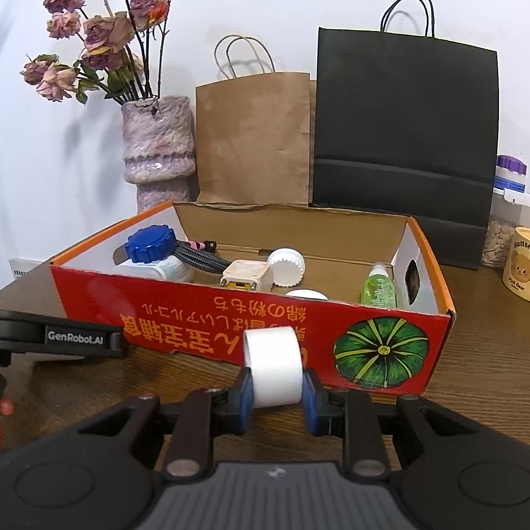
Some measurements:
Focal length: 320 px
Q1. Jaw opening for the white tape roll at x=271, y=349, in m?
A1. About 0.022 m.

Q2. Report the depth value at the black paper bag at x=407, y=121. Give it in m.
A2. Approximately 0.339 m.

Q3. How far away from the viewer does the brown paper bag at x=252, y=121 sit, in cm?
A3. The brown paper bag at x=252, y=121 sits about 44.0 cm away.

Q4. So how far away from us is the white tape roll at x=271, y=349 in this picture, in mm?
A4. It's 141 mm away.

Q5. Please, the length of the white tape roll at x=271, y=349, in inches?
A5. I'd say 1.5 in.

